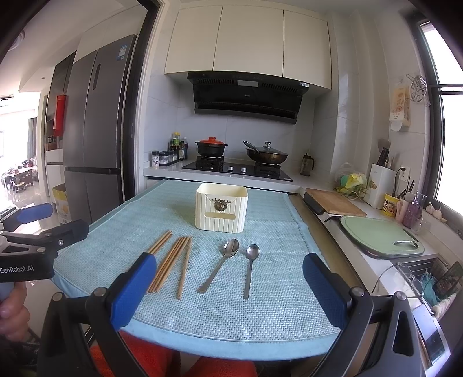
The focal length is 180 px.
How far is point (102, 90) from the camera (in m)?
0.883
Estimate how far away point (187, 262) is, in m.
0.410
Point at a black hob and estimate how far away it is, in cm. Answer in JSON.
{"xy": [208, 164], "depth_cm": 130.0}
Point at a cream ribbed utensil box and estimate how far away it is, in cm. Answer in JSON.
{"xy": [220, 204], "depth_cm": 54.4}
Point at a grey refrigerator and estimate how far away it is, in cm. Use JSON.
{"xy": [92, 130], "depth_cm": 99.5}
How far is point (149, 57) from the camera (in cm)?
78.5
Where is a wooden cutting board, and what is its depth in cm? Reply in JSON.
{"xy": [332, 202], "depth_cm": 72.5}
